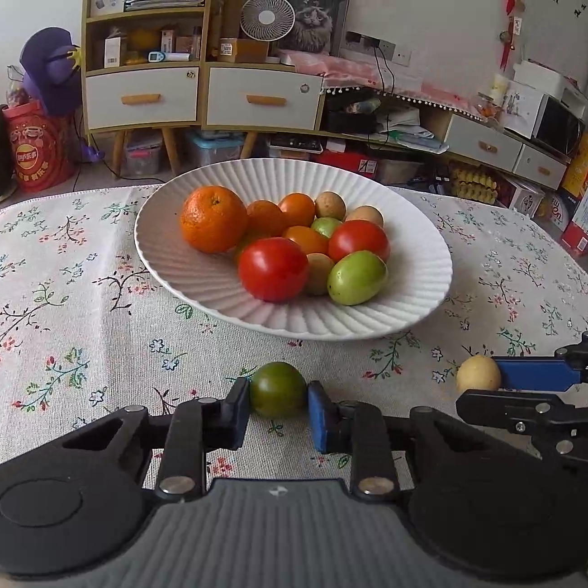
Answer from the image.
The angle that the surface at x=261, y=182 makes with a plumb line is 63°.
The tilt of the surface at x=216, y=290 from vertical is 62°.
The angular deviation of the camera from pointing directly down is 48°.
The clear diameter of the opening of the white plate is 8 inches.
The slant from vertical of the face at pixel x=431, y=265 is 58°.
